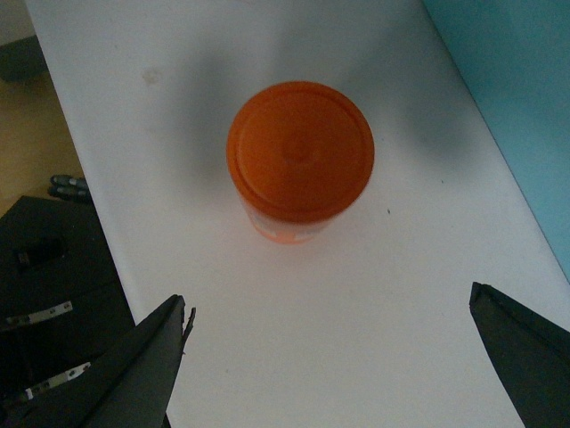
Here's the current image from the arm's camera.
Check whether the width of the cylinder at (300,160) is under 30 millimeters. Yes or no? no
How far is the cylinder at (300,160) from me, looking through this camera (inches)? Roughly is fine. 4
